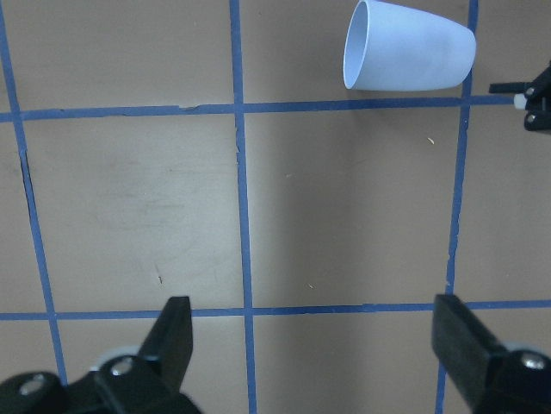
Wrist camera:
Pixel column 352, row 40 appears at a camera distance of 385 mm.
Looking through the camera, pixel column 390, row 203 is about 449 mm away.
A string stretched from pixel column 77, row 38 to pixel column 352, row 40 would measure 277 mm.
